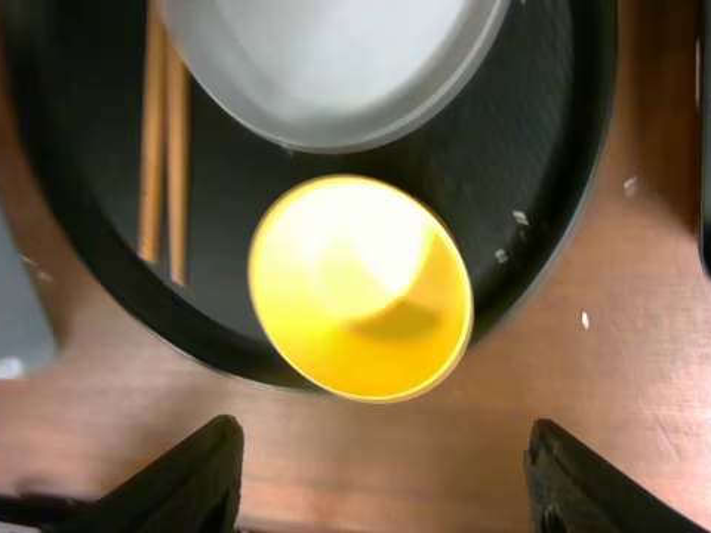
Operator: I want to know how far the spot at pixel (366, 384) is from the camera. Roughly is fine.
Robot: Its depth is about 27 centimeters.
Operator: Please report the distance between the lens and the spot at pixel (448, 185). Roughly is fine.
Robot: 26 centimeters, roughly.
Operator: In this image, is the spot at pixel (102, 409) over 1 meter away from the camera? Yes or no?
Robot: No.
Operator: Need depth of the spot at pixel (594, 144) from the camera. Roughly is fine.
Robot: About 21 centimeters from the camera.
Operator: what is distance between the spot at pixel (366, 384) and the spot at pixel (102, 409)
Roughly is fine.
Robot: I get 29 centimeters.
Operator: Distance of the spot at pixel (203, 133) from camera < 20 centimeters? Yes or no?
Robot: No.
